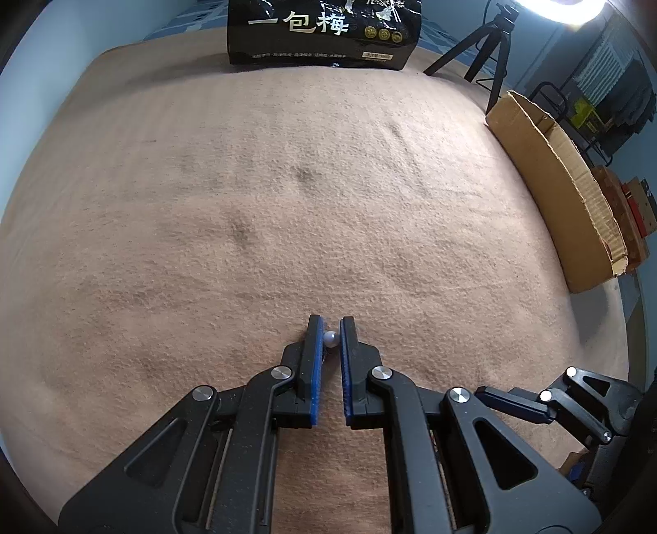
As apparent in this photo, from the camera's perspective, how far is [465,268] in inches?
6.29

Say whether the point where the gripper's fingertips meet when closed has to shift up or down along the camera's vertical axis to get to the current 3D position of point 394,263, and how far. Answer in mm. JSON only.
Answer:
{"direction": "up", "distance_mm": 32}

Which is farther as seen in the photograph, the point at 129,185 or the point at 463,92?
the point at 463,92

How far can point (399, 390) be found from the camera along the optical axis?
71mm

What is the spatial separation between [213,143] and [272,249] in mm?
100

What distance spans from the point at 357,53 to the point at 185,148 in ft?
0.767

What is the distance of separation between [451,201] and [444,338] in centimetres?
10.7

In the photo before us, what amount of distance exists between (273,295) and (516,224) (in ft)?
0.738

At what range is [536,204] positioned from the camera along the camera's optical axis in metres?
0.218

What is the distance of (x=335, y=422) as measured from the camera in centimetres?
11.1

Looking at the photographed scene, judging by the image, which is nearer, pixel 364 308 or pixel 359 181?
pixel 364 308

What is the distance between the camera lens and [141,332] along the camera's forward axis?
10.7cm

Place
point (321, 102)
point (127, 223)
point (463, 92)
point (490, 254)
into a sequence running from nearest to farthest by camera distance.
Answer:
point (127, 223) < point (490, 254) < point (321, 102) < point (463, 92)

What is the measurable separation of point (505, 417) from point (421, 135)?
25.3 cm

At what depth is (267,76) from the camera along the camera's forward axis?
0.209m

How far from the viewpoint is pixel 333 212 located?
0.156m

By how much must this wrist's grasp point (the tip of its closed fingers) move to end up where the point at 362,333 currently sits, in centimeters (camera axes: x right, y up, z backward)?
(1.8, -0.5, -0.1)

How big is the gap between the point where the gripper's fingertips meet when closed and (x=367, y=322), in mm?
22

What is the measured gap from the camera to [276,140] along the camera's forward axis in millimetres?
172

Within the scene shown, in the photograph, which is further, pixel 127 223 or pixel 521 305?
pixel 521 305

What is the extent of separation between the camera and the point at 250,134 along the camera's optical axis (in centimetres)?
17.1

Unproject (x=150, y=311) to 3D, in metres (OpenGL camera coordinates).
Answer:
(-0.098, -0.029, -0.112)

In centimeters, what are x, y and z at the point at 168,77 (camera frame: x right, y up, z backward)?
(-18.4, 20.9, -19.0)

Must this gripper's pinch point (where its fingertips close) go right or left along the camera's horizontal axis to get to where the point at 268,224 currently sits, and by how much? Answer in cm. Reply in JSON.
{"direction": "left", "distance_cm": 3.5}

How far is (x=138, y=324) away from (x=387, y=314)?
14.1 cm

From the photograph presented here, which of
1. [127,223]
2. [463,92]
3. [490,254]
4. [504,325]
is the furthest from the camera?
[463,92]

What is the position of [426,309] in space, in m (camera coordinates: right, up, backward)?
(0.059, -0.030, -0.143)
